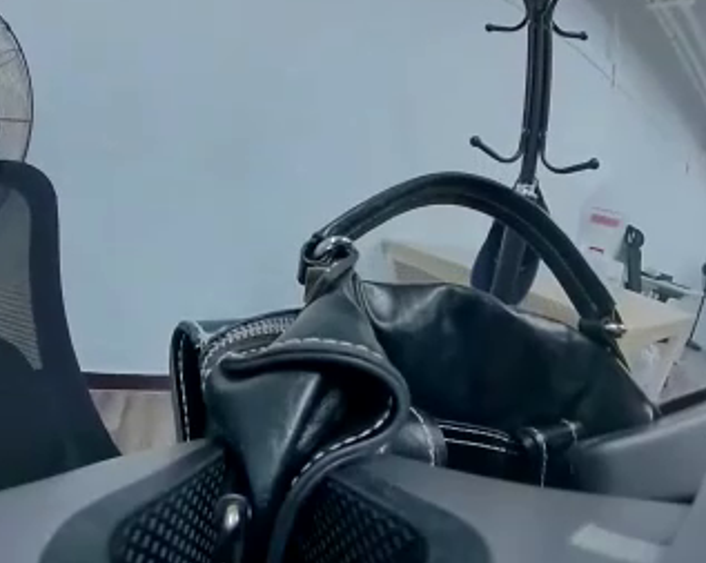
1. Point to a white wall. Not visible? Then just say "none".
(206, 52)
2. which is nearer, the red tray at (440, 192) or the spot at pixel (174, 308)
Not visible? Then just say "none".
none
3. Estimate the distance that separates the spot at pixel (410, 225) and the spot at pixel (32, 292). Give it in cm.
139.9 cm
